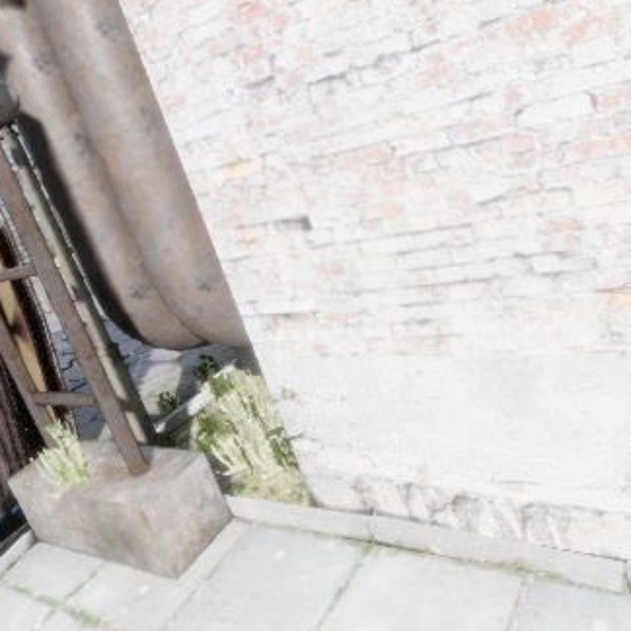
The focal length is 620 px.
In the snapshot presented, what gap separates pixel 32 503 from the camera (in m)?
5.20

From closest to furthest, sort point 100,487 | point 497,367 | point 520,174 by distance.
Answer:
point 520,174, point 497,367, point 100,487

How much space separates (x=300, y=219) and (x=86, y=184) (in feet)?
8.12

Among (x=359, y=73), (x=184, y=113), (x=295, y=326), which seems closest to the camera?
(x=359, y=73)

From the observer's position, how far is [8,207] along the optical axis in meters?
3.98

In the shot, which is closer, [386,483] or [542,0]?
[542,0]

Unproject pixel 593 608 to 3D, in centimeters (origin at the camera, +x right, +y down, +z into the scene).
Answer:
(135, 140, 311)

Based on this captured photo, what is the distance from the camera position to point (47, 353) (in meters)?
6.31

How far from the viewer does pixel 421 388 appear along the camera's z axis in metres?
3.51

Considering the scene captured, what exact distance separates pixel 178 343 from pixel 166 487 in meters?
1.78

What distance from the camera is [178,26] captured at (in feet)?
10.7

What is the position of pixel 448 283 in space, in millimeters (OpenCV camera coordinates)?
(674, -172, 3090)

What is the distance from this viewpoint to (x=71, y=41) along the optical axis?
4.23 meters

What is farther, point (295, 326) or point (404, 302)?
point (295, 326)

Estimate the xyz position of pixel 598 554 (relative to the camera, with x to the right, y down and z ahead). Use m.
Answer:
(1.50, 1.24, 3.36)

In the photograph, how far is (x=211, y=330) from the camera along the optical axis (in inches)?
201

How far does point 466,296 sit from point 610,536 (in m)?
1.46

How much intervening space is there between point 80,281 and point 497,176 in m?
3.44

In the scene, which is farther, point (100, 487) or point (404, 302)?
point (100, 487)

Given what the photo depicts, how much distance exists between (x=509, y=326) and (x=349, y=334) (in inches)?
37.8

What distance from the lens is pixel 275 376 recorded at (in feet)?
13.6

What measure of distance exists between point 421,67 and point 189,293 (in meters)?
2.79

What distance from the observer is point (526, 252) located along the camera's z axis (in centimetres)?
278
